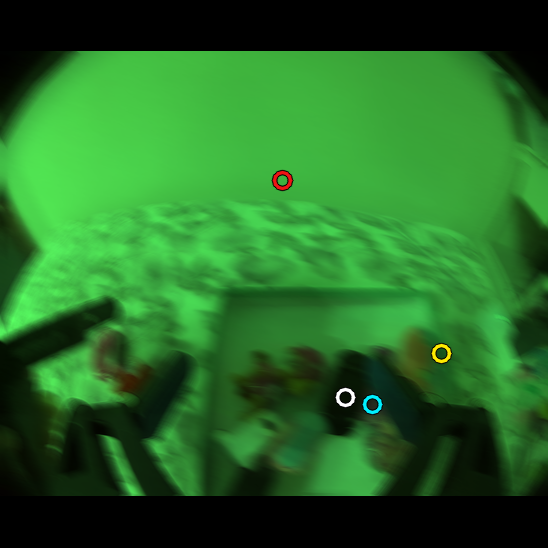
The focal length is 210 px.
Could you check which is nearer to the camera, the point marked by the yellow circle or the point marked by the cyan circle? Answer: the point marked by the cyan circle
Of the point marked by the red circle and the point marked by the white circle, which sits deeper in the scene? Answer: the point marked by the red circle
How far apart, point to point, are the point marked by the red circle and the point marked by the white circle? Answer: 13.1 in
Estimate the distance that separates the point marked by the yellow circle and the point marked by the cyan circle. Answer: 4.1 in
